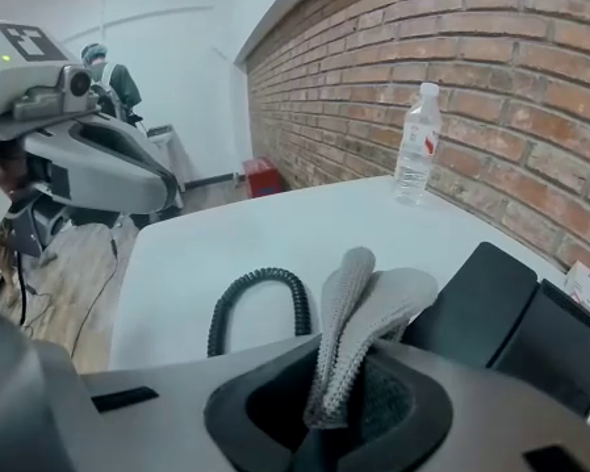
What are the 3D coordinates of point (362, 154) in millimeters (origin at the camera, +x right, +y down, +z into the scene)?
(216, -275, 608)

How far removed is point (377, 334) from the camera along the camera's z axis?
0.259ft

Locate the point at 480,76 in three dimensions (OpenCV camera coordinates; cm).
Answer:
(33.1, -31.1, 21.1)

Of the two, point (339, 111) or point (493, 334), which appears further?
point (339, 111)

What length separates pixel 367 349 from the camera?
7.4 centimetres

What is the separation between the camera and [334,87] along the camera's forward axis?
63.9 centimetres

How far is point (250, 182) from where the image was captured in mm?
1265

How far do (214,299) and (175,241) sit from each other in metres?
0.147

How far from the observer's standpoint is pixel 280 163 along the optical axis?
1.451 meters

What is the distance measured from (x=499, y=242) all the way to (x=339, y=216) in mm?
301

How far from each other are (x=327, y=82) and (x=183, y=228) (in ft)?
2.452

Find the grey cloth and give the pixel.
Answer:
(379, 291)

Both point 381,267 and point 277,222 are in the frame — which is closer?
point 381,267

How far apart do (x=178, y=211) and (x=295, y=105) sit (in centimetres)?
165.9

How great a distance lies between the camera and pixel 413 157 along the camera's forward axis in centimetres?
29.8

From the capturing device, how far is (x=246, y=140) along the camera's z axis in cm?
236.4

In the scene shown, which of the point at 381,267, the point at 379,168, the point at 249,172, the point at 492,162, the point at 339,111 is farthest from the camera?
the point at 249,172

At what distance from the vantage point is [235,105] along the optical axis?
83.25 inches
